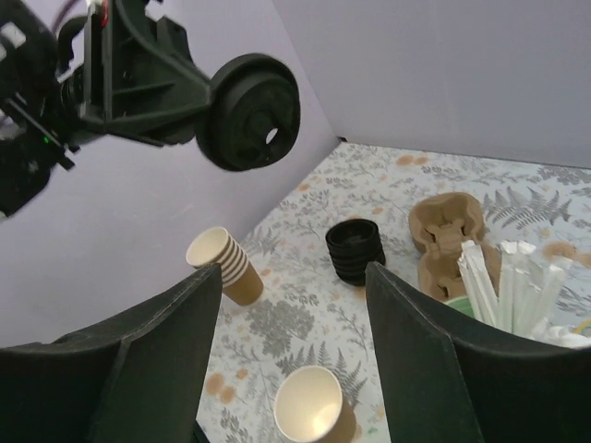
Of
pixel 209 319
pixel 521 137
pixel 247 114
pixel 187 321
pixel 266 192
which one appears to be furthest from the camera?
pixel 266 192

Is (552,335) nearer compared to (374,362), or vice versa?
(552,335)

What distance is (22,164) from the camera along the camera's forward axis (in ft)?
0.992

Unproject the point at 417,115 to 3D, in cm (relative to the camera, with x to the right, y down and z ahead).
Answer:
(26.7, -24.0, 78.9)

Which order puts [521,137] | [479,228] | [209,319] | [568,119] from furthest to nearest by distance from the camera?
[521,137] → [568,119] → [479,228] → [209,319]

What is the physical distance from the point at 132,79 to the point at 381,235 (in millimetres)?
528

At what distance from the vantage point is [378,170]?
33.21 inches

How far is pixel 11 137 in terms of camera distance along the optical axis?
293mm

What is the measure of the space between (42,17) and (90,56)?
1.549ft

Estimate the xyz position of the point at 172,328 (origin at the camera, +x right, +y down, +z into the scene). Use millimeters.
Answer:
(-31, 26, 91)

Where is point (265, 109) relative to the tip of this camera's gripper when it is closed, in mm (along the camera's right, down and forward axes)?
(-20, -102, 108)

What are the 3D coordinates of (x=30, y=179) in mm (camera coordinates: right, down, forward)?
(-229, -40, 310)

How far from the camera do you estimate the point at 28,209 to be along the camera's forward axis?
64.0 cm

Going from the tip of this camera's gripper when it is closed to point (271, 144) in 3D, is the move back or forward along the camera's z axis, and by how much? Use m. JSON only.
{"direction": "forward", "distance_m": 0.135}

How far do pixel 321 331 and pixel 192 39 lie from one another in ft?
2.086

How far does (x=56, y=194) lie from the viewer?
662 mm

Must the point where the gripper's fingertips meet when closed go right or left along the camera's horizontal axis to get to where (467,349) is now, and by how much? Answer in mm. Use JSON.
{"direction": "right", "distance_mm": 32}

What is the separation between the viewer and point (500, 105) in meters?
0.642

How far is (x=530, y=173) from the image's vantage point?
2.078ft

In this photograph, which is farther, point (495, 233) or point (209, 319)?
point (495, 233)

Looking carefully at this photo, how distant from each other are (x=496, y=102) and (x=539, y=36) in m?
0.129

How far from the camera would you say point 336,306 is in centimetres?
61.8

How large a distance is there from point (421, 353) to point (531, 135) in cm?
70.3

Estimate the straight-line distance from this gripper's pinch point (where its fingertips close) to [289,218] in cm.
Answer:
71.9

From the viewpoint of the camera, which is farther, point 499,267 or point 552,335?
point 499,267

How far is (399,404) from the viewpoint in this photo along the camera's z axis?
102 millimetres

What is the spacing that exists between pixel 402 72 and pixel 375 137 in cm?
21.3
